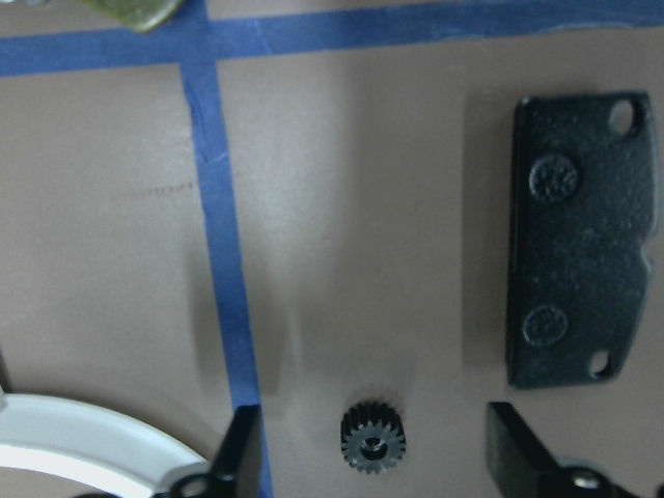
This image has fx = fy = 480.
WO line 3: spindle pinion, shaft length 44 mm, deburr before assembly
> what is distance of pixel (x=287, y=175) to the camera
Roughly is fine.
14 cm
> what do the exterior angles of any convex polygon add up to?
They always add up to 360 degrees, taking one at each vertex.
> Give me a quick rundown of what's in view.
A flat grey-brown surface is marked off with strips of blue tape. A black plate with holes and two round marks lies on the right, and a small dark gear sits near the bottom middle between the blurry gripper fingers. Part of a white curved rim shows at bottom left, and something greenish is cut off at the top left.
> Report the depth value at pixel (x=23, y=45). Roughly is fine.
13 cm
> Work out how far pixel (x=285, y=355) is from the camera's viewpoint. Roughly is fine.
16 cm
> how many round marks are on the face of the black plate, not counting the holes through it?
Two
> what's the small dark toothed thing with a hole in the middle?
A small gear
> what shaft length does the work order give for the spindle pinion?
44 mm
